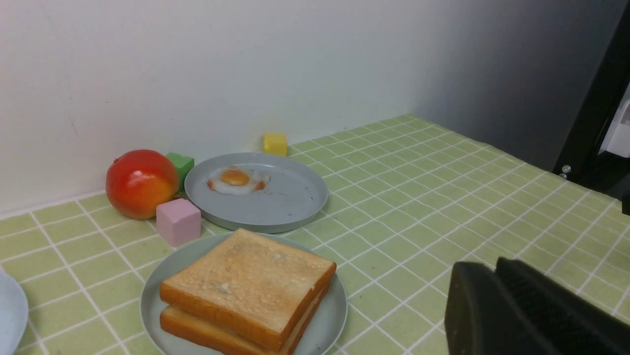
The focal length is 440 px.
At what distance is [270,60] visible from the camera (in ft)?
2.151

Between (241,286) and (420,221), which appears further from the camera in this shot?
(420,221)

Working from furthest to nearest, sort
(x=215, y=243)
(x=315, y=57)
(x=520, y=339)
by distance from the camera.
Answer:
(x=315, y=57) > (x=215, y=243) > (x=520, y=339)

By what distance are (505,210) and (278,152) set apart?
358mm

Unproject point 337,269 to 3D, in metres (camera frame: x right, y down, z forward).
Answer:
(0.023, 0.101, 0.517)

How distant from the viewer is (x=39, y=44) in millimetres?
446

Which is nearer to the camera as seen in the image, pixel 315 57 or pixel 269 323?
pixel 269 323

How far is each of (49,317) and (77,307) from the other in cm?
2.3

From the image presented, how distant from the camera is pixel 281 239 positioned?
509 millimetres

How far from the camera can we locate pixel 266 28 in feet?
2.054

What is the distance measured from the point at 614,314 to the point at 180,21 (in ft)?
1.963

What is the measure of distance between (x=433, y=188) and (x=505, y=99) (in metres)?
0.720

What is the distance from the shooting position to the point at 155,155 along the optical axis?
1.692ft

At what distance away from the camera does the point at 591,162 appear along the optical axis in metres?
0.771

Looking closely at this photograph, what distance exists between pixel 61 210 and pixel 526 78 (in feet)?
4.147

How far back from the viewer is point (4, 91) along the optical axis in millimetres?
444

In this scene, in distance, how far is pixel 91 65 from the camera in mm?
490

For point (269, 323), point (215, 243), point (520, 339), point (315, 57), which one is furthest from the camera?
point (315, 57)

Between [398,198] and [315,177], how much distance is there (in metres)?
0.136

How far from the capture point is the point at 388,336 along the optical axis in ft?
1.447

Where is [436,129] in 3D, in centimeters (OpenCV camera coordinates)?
(25.1, -11.3, 94.6)

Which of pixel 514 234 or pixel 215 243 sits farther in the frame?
pixel 514 234

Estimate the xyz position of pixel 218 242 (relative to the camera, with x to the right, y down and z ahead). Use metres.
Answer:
(-0.109, 0.066, 0.487)
